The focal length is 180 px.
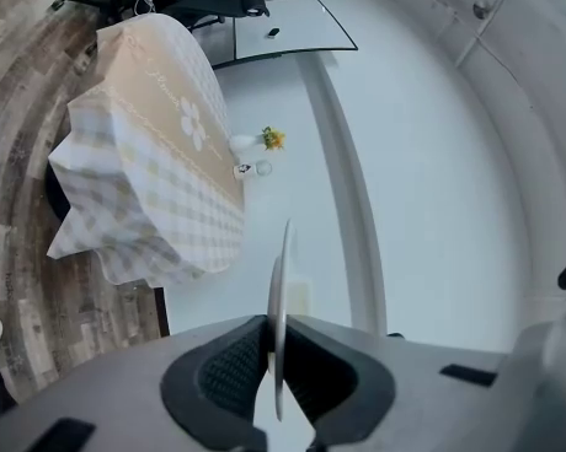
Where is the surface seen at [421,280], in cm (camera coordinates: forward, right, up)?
(91.7, 78.6, -31.2)

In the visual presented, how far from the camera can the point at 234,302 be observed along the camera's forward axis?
106.6 cm

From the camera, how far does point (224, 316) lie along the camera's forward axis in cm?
105.4

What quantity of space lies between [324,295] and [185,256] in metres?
0.879

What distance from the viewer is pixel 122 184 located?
25.7 centimetres

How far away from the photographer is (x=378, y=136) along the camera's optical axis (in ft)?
3.450

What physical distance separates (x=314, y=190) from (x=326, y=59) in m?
1.122

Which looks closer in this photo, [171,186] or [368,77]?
[171,186]

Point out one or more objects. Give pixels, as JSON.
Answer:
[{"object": "plate", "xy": [279, 263]}]

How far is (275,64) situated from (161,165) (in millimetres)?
1692

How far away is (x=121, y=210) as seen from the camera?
0.285 m

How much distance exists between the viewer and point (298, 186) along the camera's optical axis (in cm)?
117.3

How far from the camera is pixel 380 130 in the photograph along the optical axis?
3.472ft

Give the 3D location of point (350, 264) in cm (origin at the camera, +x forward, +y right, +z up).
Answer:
(108.6, 40.4, -23.3)

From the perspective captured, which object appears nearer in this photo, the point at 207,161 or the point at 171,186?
the point at 171,186

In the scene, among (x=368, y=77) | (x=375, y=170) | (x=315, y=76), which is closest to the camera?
(x=375, y=170)

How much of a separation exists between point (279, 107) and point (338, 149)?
56.3cm

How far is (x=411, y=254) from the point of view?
3.086ft
